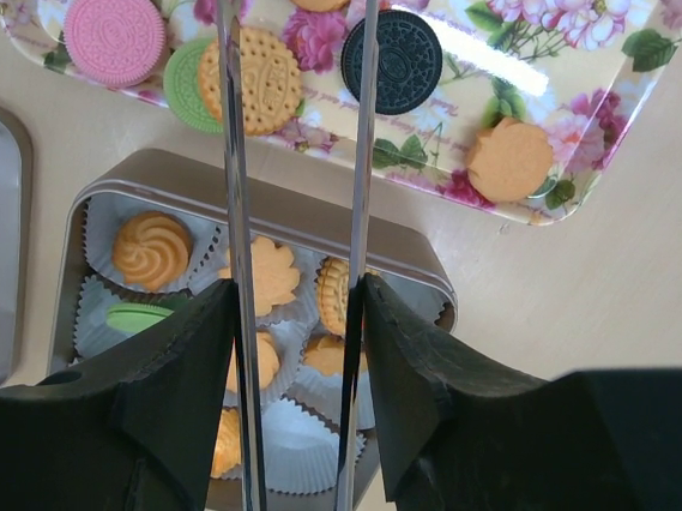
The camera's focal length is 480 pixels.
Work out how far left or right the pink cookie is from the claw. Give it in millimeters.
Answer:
left 84 mm
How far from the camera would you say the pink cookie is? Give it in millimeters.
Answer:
210 mm
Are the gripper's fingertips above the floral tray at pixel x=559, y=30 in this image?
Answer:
no
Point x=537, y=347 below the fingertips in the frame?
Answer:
yes
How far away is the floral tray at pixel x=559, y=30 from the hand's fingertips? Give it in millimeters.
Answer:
180 mm
